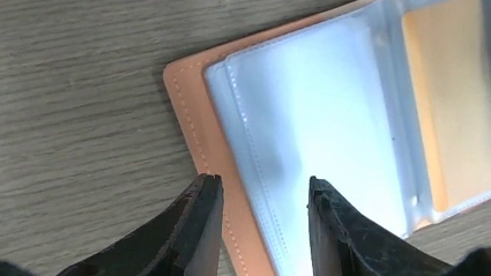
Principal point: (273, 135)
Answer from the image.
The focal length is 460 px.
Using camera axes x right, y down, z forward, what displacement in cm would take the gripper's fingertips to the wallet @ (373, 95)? (4.1, -3.3, 2.3)
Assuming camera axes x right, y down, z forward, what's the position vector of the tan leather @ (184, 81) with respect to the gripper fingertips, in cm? (-2.8, -3.7, 0.7)
